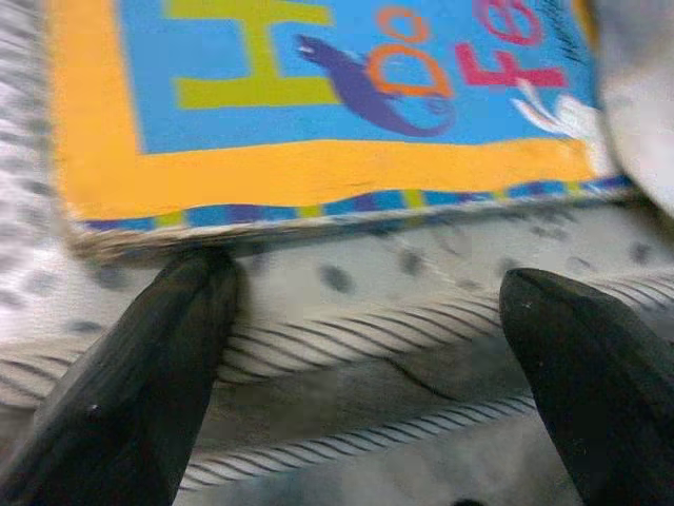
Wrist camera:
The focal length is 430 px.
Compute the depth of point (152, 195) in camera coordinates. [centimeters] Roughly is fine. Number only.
9
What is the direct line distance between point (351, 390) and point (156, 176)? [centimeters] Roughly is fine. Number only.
7
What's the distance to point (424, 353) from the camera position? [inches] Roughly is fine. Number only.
4
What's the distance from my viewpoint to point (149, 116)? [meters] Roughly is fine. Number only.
0.09
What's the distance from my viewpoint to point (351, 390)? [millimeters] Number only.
103
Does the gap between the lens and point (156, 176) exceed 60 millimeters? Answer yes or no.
Yes.
